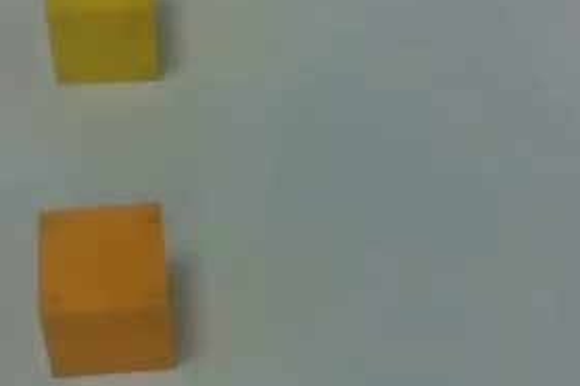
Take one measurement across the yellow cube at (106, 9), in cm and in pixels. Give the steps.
Actual span ≈ 3.9 cm
Edges: (46, 12), (155, 8)
Span in the image = √((155 - 46)² + (12 - 8)²) = 109 px
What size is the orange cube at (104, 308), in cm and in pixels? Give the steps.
Actual span ≈ 5.3 cm
Edges: (97, 209), (110, 372)
Span in the image = √((110 - 97)² + (372 - 209)²) = 164 px
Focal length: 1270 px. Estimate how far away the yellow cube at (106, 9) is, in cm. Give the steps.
Distance = focal length · actual span / span in the image = 1270 · 3.9 / 109 = 45.4 cm
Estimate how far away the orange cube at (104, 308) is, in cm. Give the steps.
Distance = focal length · actual span / span in the image = 1270 · 5.3 / 164 = 41.0 cm
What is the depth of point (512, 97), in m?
0.500
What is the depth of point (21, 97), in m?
0.496
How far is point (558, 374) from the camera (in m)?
0.420
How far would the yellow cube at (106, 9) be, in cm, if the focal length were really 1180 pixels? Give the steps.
Distance = focal length · actual span / span in the image = 1180 · 3.9 / 109 = 42.2 cm
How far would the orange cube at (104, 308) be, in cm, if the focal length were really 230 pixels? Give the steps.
Distance = focal length · actual span / span in the image = 230 · 5.3 / 164 = 7.4 cm
